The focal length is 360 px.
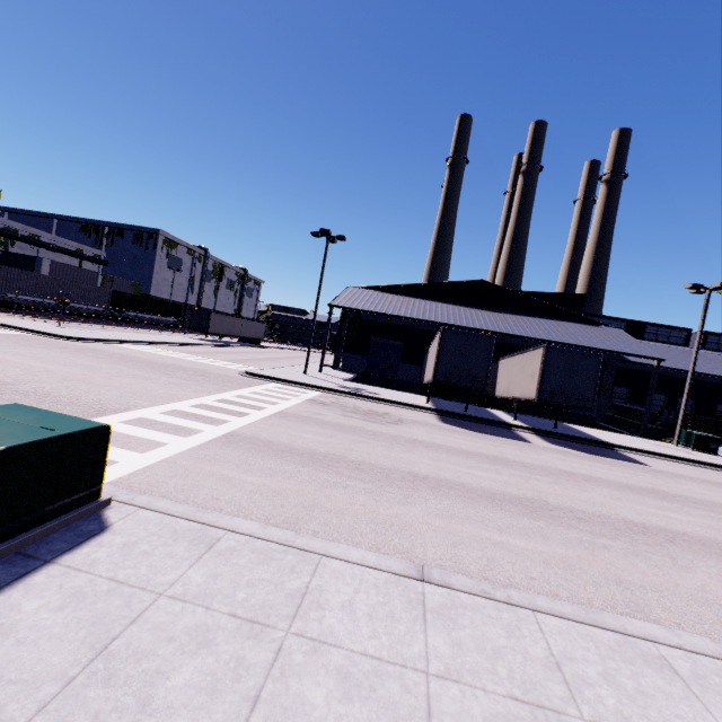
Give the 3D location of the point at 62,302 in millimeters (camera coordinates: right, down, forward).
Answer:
(-23790, -4632, 28781)

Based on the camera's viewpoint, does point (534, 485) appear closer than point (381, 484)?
No

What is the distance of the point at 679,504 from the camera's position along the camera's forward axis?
10.5 meters

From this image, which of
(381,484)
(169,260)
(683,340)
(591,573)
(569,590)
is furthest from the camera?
(169,260)

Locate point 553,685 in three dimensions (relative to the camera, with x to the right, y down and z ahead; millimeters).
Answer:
(1687, 2844, 3166)

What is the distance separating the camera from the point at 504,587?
175 inches

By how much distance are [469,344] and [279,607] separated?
51.5ft

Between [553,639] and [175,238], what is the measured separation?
71.9 m

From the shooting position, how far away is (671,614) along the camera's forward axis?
500 cm

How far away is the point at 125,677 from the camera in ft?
8.48

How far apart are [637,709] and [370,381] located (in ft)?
102

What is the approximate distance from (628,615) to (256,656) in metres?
4.89

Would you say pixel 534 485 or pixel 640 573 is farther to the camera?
pixel 534 485

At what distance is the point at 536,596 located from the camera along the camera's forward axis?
172 inches

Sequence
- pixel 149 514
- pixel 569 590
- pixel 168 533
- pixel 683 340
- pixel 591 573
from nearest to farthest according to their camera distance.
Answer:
pixel 168 533, pixel 149 514, pixel 569 590, pixel 591 573, pixel 683 340

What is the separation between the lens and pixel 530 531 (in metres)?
6.84

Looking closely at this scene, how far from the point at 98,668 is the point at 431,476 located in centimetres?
742

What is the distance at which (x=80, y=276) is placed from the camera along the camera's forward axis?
1945 inches

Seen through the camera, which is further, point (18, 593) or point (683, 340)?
point (683, 340)

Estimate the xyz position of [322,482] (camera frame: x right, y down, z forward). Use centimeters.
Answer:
(-80, 250, 744)

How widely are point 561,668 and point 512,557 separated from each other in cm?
247

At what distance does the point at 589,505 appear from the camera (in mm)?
8938

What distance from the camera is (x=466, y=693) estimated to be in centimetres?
294
